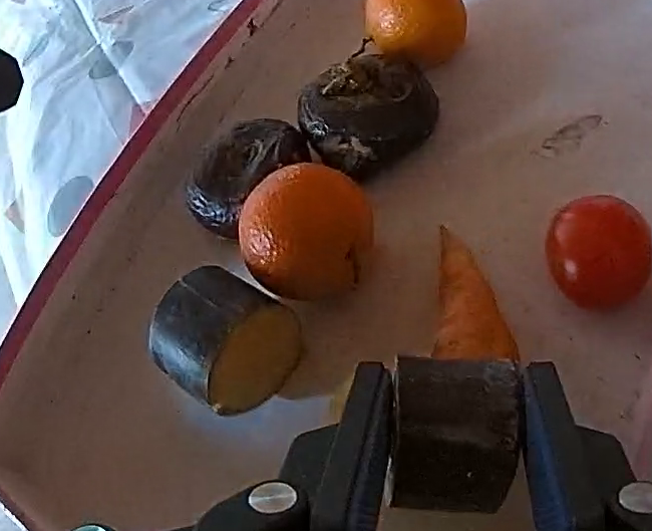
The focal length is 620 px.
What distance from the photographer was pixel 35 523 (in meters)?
0.160

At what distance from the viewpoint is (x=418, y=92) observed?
0.639 ft

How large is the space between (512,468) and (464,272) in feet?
0.225

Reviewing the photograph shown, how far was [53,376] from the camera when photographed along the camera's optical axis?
20.7cm

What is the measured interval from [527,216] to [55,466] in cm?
18.0

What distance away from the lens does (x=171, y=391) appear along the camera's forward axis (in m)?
0.193

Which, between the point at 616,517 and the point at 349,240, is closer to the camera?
the point at 616,517

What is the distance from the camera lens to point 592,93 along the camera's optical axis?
19.4 cm

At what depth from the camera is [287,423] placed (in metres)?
0.173

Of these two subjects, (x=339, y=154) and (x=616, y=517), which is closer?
(x=616, y=517)

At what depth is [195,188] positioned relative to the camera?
0.202 meters

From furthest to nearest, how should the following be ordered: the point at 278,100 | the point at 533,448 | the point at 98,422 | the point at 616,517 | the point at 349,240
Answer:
1. the point at 278,100
2. the point at 98,422
3. the point at 349,240
4. the point at 533,448
5. the point at 616,517

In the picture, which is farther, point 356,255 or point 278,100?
point 278,100

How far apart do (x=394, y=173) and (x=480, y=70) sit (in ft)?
0.181

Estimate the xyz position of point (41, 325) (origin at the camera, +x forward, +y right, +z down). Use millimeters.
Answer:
(200, -101, 22)

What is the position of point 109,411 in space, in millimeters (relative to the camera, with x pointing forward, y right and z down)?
(198, -75, 49)

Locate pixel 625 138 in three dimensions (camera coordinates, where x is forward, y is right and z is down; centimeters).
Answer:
(18.1, 9.7, -4.1)

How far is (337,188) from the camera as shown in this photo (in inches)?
6.69

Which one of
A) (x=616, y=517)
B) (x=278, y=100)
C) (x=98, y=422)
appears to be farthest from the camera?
(x=278, y=100)

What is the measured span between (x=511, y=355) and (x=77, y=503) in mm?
147

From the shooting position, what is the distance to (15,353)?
19.3 cm

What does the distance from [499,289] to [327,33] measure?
150 mm

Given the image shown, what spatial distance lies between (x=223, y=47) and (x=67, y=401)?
0.496 ft
